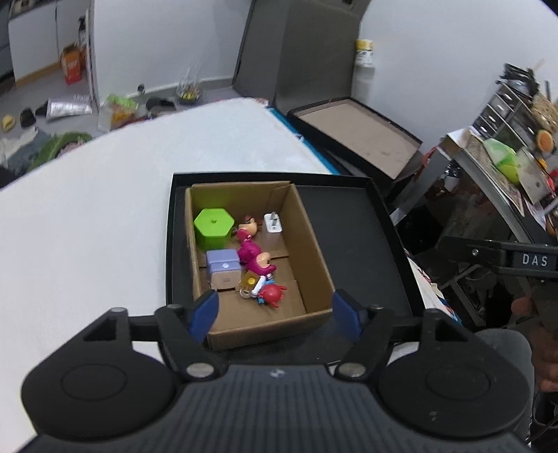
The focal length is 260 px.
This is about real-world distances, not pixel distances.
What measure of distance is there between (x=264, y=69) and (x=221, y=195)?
50.20 inches

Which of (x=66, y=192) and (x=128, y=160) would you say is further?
(x=128, y=160)

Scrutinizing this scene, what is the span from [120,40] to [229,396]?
1.539 metres

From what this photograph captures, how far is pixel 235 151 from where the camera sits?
540mm

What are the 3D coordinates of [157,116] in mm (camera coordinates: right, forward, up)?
(-612, 1130, 596)

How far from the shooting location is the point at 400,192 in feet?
3.192

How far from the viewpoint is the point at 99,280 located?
32.1cm

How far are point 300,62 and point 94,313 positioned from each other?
0.863 meters

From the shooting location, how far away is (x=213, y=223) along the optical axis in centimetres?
35.9

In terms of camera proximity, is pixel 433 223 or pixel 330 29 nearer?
pixel 330 29

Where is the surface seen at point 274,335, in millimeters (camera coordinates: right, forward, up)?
(-2, 303, -127)

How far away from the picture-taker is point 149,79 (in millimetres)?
1185

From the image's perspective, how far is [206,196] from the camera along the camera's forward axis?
0.356m

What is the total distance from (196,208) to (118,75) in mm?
1316

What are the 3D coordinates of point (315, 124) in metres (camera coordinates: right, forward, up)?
(0.117, 0.727, 0.326)

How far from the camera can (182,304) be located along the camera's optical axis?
341 millimetres

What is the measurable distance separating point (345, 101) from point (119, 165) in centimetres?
83.6

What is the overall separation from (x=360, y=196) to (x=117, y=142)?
0.557 meters

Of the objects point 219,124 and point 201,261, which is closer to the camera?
point 201,261

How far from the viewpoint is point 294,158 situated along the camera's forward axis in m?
0.565

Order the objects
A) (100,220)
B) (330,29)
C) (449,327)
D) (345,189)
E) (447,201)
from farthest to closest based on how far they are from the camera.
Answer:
(447,201), (330,29), (345,189), (100,220), (449,327)

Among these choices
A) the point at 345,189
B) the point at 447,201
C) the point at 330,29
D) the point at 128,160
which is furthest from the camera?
the point at 447,201

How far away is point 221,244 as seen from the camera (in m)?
0.364
